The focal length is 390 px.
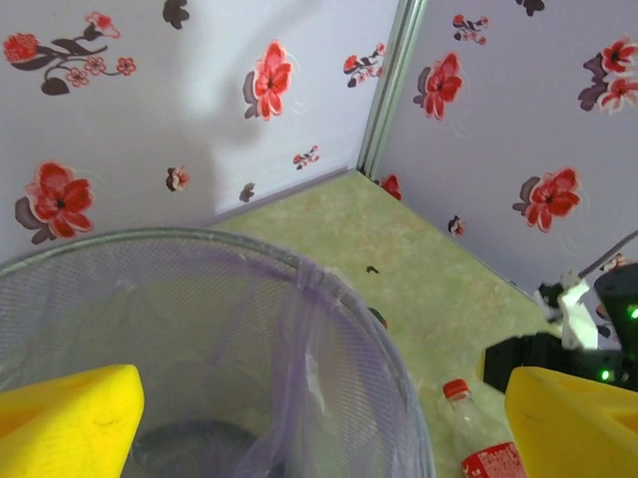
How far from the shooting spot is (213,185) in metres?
0.645

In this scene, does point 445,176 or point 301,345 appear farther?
point 445,176

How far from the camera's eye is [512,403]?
0.303 feet

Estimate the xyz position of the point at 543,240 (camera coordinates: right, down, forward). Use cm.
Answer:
(39.3, 0.3, 68.0)

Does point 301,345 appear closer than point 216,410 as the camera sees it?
Yes

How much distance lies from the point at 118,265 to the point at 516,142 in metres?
0.638

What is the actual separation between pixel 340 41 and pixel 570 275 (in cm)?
49.1

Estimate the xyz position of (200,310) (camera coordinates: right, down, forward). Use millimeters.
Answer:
(-89, 54, 293)

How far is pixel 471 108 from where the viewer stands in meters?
0.690

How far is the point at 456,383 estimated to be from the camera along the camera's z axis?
0.499 metres

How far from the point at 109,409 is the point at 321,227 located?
63.0cm

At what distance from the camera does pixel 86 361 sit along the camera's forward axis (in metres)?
0.283

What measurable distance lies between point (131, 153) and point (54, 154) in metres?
0.088

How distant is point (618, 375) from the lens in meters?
0.320

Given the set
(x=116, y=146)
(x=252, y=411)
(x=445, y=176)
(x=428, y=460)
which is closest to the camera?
(x=428, y=460)

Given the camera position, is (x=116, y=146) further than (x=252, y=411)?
Yes

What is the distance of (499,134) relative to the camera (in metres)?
0.670

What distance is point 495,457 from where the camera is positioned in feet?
1.319

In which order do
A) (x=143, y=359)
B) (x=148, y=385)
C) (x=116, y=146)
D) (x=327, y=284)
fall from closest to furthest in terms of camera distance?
(x=327, y=284) < (x=143, y=359) < (x=148, y=385) < (x=116, y=146)

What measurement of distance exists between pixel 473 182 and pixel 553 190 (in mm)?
141

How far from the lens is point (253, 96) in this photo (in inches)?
23.39

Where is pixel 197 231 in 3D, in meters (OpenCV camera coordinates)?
(-0.082, -0.005, 0.264)

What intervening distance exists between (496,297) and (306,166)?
0.422 metres
